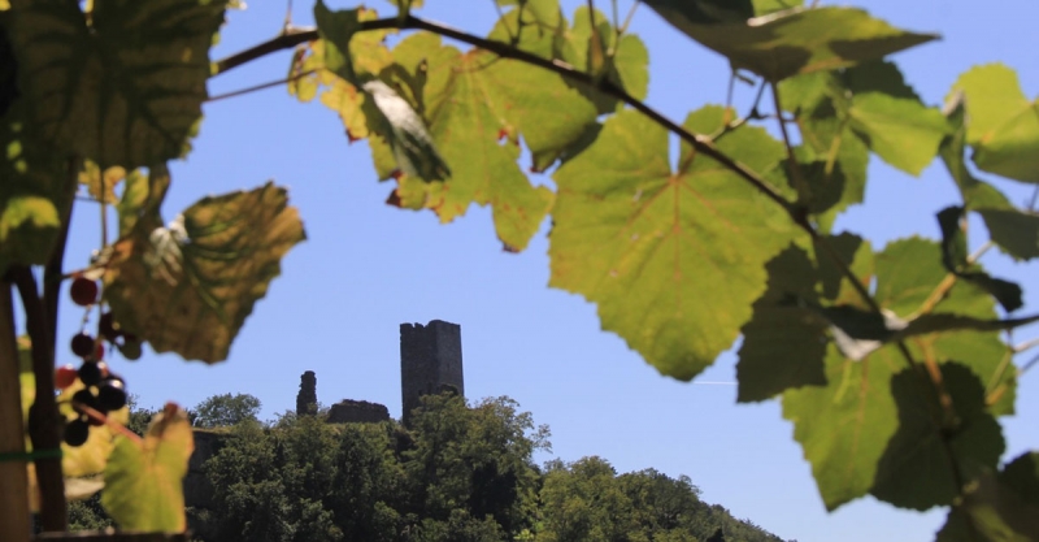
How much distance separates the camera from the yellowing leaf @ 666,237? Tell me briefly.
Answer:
Depth: 910 mm.
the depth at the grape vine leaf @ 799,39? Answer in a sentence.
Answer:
The grape vine leaf @ 799,39 sits about 728 mm away.
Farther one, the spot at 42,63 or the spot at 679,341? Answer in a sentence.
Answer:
The spot at 679,341 is deeper.
